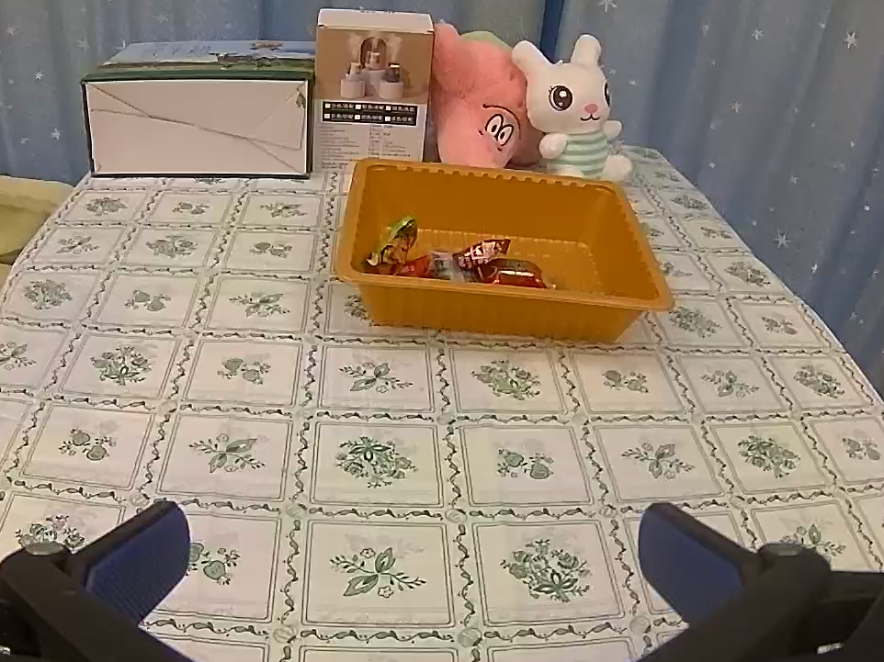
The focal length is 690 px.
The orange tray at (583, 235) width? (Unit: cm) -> Approx. 27.1 centimetres.
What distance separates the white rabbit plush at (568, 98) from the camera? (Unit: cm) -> Approx. 74.7 centimetres.
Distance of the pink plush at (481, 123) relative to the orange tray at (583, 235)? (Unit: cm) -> Approx. 19.6 centimetres.
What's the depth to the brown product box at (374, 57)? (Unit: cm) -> Approx. 72.5 centimetres.
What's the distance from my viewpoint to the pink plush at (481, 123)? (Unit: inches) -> Approx. 30.7 inches.
